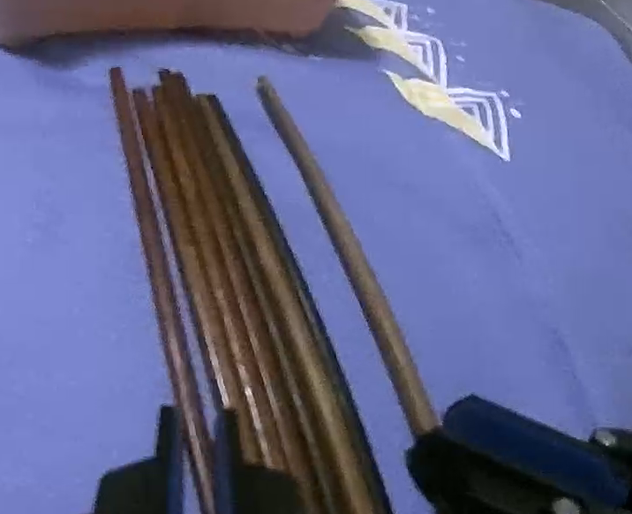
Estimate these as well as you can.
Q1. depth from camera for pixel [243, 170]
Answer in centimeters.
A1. ~18 centimeters

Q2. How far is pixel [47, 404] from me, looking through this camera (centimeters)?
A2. ~11 centimeters

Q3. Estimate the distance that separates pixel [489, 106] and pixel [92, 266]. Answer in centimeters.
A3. ~24 centimeters

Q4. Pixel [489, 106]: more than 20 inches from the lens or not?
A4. no

